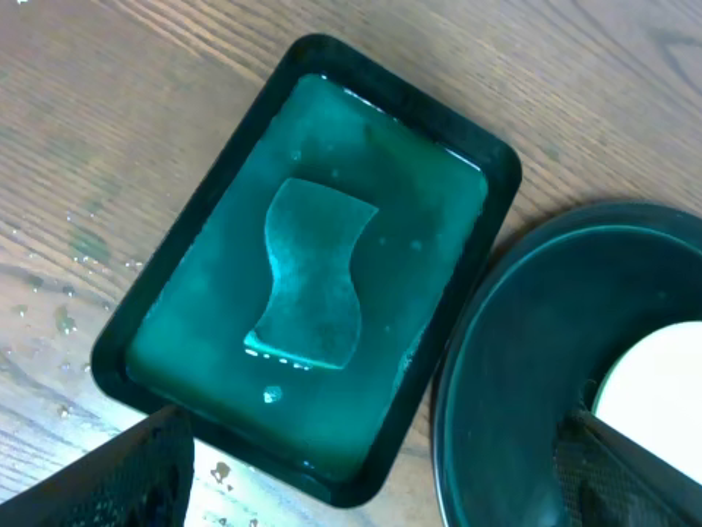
> How far back from the lens is the spot at pixel [590, 448]?
7.9 centimeters
> Has the spot at pixel [569, 366] got more than 20 centimeters of space between it and the camera?
yes
> Give me the depth of the spot at pixel [179, 224].
31.1 centimeters
> The spot at pixel [123, 167] — depth?
32.9 centimeters
> Am I right that the spot at pixel [462, 34] is closer to the camera than the spot at pixel [438, 331], or not?
no
> Any idea how far the spot at pixel [569, 366] is from the spot at pixel [46, 41]?
44.5 centimeters
